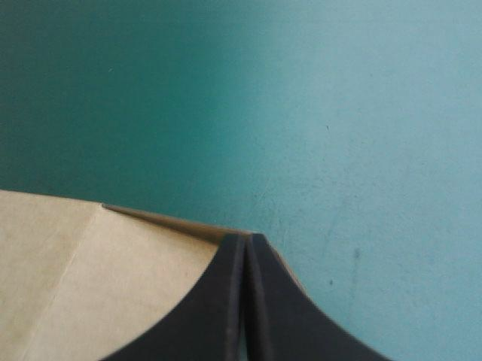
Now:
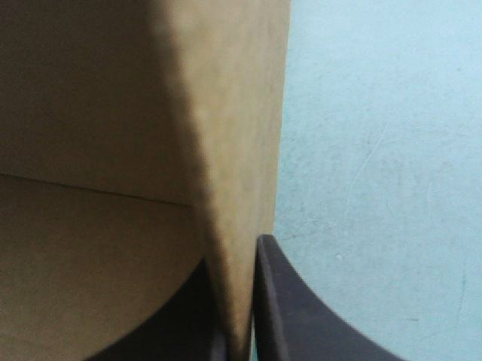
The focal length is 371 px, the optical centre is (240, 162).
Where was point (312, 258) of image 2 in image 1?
hidden
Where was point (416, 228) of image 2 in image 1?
hidden
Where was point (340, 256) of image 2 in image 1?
hidden
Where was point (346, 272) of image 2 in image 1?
hidden
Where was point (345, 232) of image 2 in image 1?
hidden
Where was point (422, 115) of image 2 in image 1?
[294, 170]
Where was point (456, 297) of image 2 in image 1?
hidden
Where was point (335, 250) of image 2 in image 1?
hidden
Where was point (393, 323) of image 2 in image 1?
hidden
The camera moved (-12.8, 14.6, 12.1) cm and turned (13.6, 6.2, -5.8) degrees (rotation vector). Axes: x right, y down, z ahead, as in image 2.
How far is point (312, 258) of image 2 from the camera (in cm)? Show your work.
Same point in image 1: hidden, so can't triangulate
Depth: about 21.8 cm
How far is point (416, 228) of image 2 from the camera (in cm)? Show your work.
Same point in image 1: hidden, so can't triangulate
Depth: about 22.8 cm
